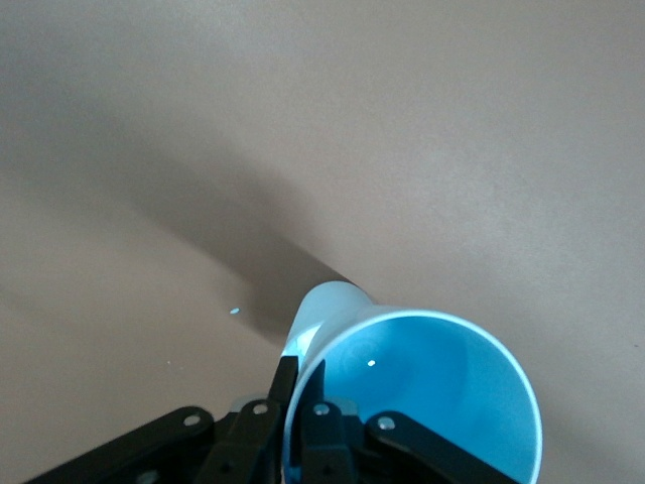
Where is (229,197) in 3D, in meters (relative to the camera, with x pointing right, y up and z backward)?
(-0.068, 0.035, -0.275)

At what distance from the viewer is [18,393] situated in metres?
0.319

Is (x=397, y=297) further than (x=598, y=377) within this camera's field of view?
No

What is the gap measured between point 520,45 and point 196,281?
276mm

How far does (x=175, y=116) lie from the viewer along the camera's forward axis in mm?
259

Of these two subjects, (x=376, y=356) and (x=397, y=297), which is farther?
(x=397, y=297)

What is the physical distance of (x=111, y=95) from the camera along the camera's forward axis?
25.5 cm

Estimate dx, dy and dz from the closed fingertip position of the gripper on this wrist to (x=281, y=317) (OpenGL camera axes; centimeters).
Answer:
(-2.4, 0.8, -13.8)

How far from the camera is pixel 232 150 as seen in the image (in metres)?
0.266

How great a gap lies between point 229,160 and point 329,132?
0.233 feet

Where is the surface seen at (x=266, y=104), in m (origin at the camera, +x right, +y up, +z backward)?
(-0.039, 0.094, -0.258)

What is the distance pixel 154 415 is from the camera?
0.327 m

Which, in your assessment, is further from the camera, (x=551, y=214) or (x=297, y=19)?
(x=551, y=214)

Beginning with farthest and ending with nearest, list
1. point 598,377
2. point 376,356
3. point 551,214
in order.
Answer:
point 598,377
point 551,214
point 376,356

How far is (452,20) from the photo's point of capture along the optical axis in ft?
0.804

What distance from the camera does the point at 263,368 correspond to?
1.035ft

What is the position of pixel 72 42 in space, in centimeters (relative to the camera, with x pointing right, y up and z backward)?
(-16.1, 12.9, -24.5)

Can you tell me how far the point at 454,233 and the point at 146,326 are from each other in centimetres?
24.5

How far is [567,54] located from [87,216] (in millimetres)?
345

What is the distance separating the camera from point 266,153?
267mm

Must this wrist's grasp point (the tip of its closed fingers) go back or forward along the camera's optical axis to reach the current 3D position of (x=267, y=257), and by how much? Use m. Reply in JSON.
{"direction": "forward", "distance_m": 0.124}

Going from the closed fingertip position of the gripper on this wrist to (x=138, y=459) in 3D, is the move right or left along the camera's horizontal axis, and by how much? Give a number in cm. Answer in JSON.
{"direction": "left", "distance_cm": 3.5}

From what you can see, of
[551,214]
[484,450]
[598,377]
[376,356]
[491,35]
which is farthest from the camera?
[598,377]

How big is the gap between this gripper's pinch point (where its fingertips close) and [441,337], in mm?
69

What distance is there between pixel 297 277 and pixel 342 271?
0.034 m

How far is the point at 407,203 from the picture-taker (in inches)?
10.97

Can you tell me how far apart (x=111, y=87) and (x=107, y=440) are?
286 mm
